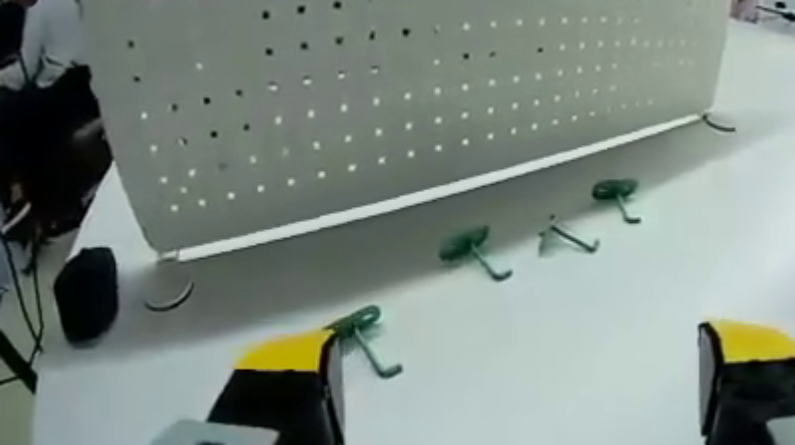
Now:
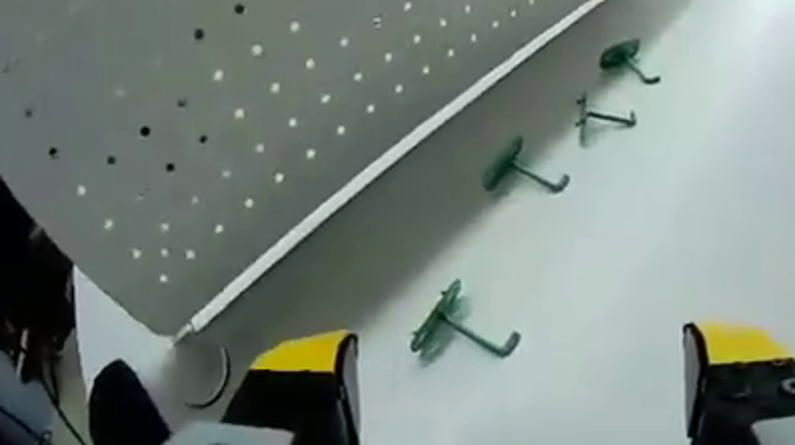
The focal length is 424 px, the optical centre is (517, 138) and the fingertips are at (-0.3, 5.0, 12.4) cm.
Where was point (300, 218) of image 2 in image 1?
[293, 220]
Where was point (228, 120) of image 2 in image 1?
[269, 121]
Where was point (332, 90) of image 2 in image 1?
[354, 135]
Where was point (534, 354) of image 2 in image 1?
[408, 386]
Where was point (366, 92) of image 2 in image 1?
[381, 147]
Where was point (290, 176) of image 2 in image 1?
[299, 184]
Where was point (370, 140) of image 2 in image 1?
[372, 186]
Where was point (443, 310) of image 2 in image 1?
[356, 325]
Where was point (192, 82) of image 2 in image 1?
[253, 81]
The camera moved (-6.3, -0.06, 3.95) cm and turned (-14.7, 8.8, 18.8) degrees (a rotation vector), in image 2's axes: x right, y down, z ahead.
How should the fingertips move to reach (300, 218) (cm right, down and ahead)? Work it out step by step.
Same point in image 1: (293, 220)
Lens distortion: large, but it has little effect on this depth
With the camera's turn undone = (293, 220) rotated by (14.7, -8.8, -18.8) degrees = (238, 197)
Shift in x = 238 - 300 = -62 px
Pixels from centre = 238 - 517 = -279 px
Depth = (focal length · move right - pixels from centre · move ahead) / shift = (424 · (-6.3) - (-279) · 3.95) / (-62) = (-2671.2 - (-1102.05)) / (-62) = -1569.15 / (-62) = 25.3 cm
Right of the camera ≈ -14.5 cm
Down from the camera ≈ 5.4 cm
From the fingertips = (right, down, depth) - fingertips = (-14.5, 5.4, 25.3) - (-0.3, 5.0, 12.4) = (-14.2, 0.4, 12.9) cm
Is that point where the fingertips would close? no
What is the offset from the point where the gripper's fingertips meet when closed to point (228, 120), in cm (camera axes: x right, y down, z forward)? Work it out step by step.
Same point in image 1: (269, 121)
Lens distortion: too large to triangulate
Estimated depth ≈ 19.3 cm
Right of the camera ≈ -15.8 cm
Down from the camera ≈ -1.0 cm
From the fingertips = (right, down, depth) - fingertips = (-15.8, -1.0, 19.3) - (-0.3, 5.0, 12.4) = (-15.5, -6.0, 6.9) cm
Is that point where the fingertips would close? no
